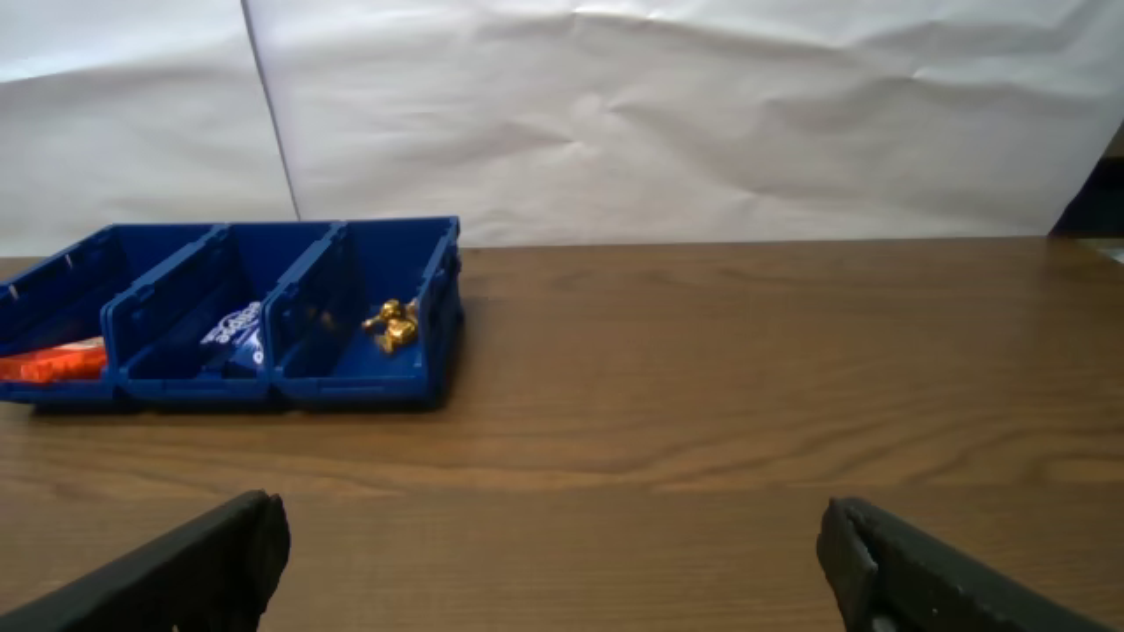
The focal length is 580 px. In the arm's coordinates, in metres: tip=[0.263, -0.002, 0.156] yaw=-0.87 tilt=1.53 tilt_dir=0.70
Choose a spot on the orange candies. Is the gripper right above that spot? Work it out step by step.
Orange candies: at (50, 366)
Going straight down, the gripper lands: below the picture
Offset right in the picture: about -0.345 m
Offset up in the picture: about 0.231 m
Picture right, in the arm's axes = (cos(yaw), sin(yaw)) = (cos(-0.87), sin(-0.87)) = (0.645, -0.764)
Picture up, in the arm's axes = (-sin(yaw), cos(yaw)) = (0.764, 0.645)
Move = offset right * picture right + offset up * picture up = -0.345 * (0.645, -0.764) + 0.231 * (0.764, 0.645) = (-0.046, 0.413) m
Goal = tip + move = (0.263, -0.002) + (-0.046, 0.413) = (0.217, 0.411) m
Length of the move = sqrt((-0.046)^2 + 0.413^2) = 0.416 m
Lined up (within 0.02 m)? 0.416 >= 0.02, so no
